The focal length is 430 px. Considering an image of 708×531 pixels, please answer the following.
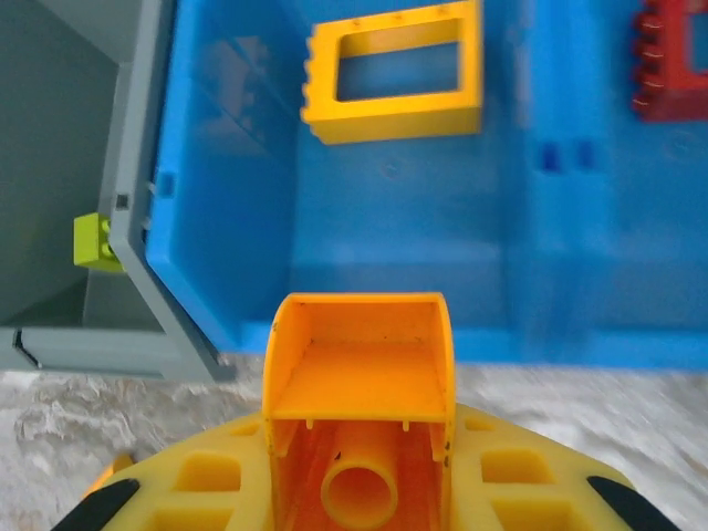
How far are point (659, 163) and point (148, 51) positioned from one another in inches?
9.97

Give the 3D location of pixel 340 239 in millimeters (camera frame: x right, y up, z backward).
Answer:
(-9, 16, -264)

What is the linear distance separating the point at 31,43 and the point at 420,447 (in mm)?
337

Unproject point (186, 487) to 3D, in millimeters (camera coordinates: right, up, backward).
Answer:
(-28, -37, -71)

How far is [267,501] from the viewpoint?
0.069 metres

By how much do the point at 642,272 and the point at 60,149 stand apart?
36.2 centimetres

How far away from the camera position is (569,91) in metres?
0.135

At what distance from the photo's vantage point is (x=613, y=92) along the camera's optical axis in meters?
0.236

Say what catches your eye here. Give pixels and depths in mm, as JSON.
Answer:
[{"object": "orange brick", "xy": [360, 376], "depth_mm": 85}]

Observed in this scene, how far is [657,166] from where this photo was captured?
0.735 feet

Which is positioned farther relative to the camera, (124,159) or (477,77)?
(477,77)

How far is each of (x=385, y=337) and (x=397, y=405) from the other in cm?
2.3

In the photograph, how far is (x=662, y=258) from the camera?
216 millimetres

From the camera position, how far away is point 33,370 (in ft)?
0.831

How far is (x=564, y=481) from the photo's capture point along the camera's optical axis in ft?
0.216

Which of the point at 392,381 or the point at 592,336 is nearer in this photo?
the point at 392,381

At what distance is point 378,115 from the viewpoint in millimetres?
240

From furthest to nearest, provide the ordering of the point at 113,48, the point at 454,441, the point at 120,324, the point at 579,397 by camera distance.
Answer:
the point at 113,48 → the point at 120,324 → the point at 579,397 → the point at 454,441
